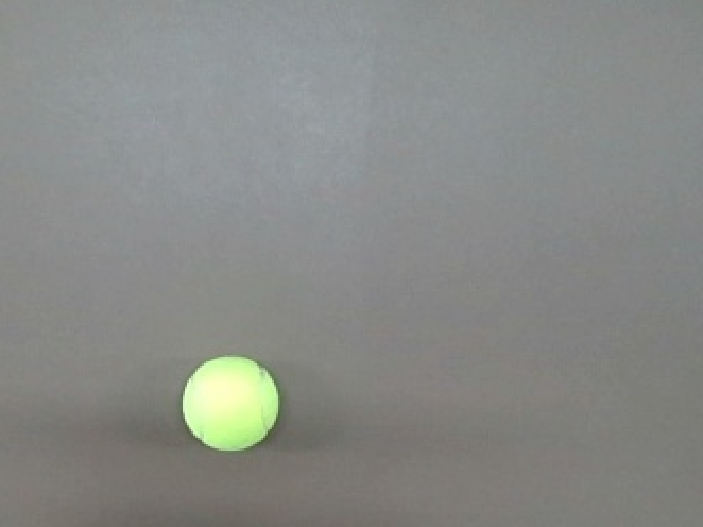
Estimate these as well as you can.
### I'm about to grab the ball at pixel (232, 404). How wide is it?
6.6 cm

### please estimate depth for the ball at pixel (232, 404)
54.5 cm

